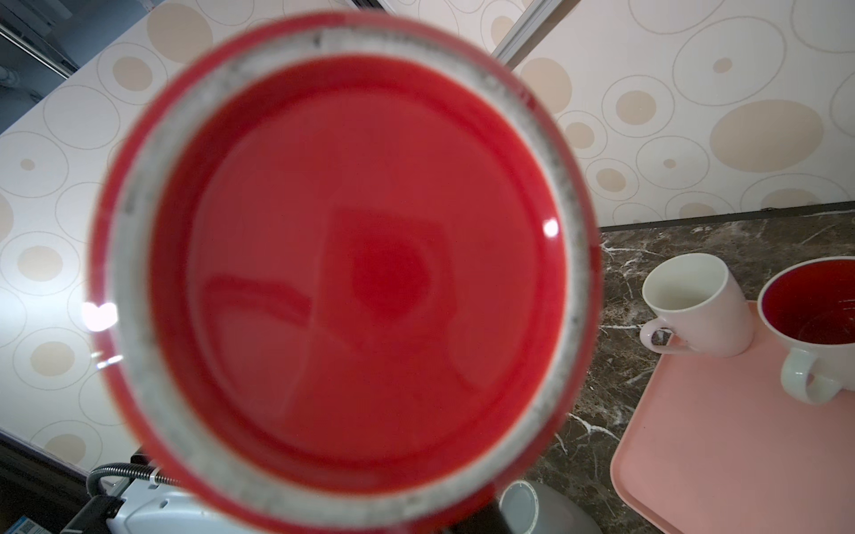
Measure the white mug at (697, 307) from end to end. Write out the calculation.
True size ≈ 11.0 cm
Endpoints: (695, 352), (700, 253)
Apparent size = √((700 − 695)² + (352 − 253)²) = 99 px
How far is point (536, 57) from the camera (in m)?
0.52
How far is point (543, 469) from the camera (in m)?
0.43
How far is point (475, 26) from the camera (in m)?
0.54
